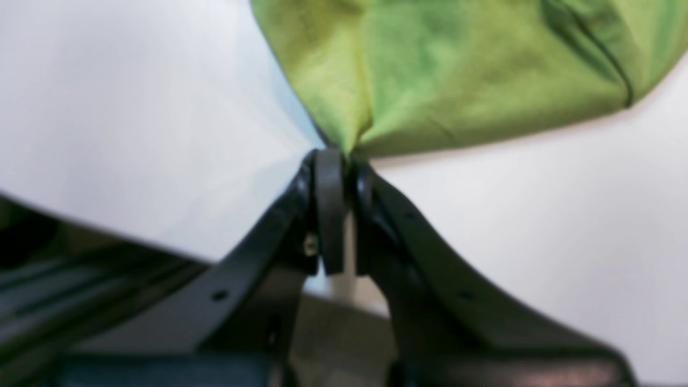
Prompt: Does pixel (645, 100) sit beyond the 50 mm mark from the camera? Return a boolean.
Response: True

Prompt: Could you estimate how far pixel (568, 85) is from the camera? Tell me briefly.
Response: Pixel (568, 85) is at a depth of 104 mm.

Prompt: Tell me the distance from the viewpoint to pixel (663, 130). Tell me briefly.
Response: The camera depth at pixel (663, 130) is 112 mm.

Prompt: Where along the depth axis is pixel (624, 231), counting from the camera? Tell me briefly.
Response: From the lens, pixel (624, 231) is about 116 mm away.

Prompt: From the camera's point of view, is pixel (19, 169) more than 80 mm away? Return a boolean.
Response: True

